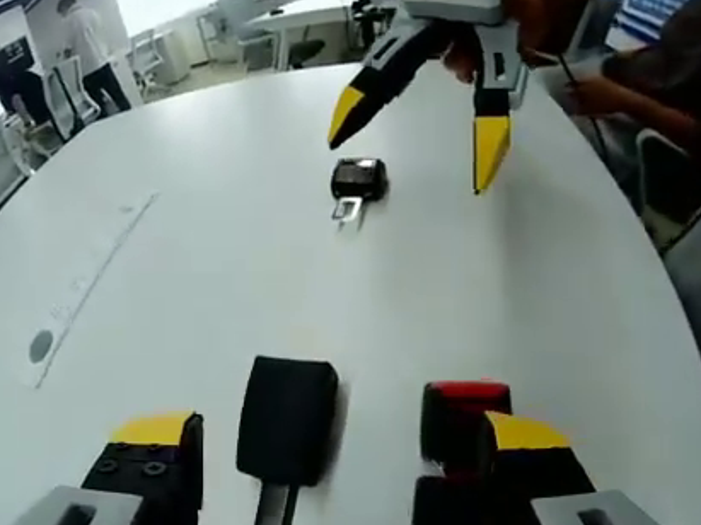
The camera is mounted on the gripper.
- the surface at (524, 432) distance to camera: 3.4 inches
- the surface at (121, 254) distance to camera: 13.4 inches
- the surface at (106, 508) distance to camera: 1.9 inches
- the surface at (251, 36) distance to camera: 73.7 inches
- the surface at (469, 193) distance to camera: 12.8 inches
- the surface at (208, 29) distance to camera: 130.2 inches
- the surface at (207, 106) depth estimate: 24.4 inches
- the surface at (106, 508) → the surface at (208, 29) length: 178.6 inches
